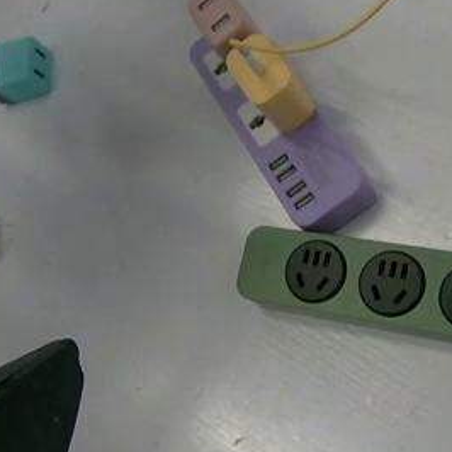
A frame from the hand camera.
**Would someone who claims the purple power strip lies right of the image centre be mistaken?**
no

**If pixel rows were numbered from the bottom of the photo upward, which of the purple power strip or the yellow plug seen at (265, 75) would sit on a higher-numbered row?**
the yellow plug

